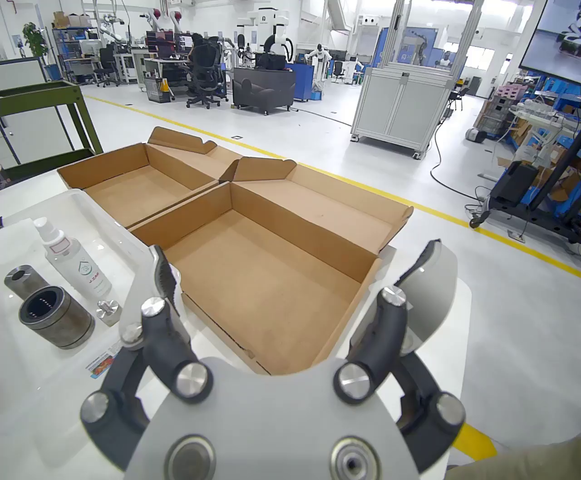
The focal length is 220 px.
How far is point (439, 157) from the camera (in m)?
2.702
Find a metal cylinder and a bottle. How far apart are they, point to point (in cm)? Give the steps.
Metal cylinder: pixel (63, 309), depth ≈ 23.9 cm
Bottle: pixel (67, 255), depth ≈ 25.5 cm
Gap across the image ≈ 6.2 cm
Depth gap = 25.5 − 23.9 = 1.6 cm
Total distance = √(gap across the image² + depth gap²) = √(6.2² + 1.6²) = 6.4 cm
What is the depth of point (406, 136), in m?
2.432
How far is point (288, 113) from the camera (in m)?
3.647
